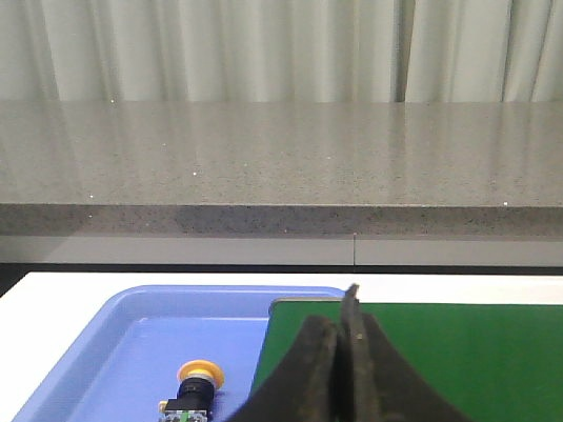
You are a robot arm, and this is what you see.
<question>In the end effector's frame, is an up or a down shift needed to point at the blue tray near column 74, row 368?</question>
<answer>Down</answer>
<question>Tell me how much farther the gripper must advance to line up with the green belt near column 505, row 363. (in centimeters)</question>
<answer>Roughly 22.9 centimeters</answer>
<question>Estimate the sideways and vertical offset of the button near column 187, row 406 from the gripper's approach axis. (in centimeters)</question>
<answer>Left: 11.1 centimeters / down: 19.3 centimeters</answer>
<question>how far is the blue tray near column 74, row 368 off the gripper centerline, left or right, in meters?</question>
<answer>Left: 0.225 meters</answer>
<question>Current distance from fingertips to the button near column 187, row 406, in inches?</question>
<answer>Roughly 12.6 inches</answer>
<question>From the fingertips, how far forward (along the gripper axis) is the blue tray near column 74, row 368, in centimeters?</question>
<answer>Roughly 29.1 centimeters</answer>
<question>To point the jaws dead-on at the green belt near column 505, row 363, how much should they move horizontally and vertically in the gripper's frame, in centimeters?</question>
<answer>Right: 12.8 centimeters / down: 15.5 centimeters</answer>
